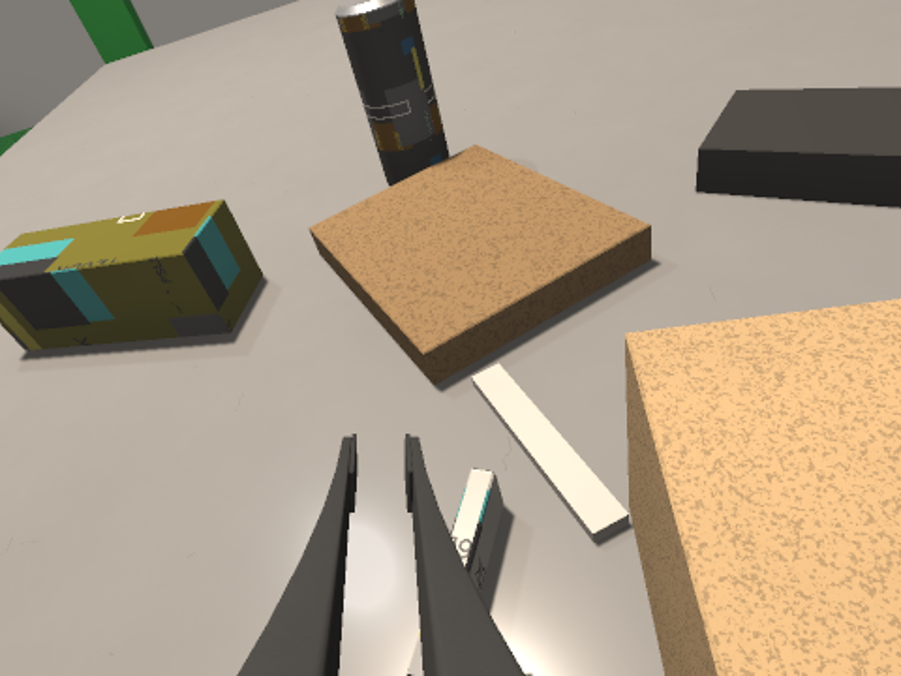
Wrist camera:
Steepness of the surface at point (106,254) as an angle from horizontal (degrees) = 1
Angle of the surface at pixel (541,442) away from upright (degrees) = 90
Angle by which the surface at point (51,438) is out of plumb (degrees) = 90
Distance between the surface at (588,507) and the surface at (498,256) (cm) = 15
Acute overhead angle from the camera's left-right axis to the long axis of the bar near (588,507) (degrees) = 64
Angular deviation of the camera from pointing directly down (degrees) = 49
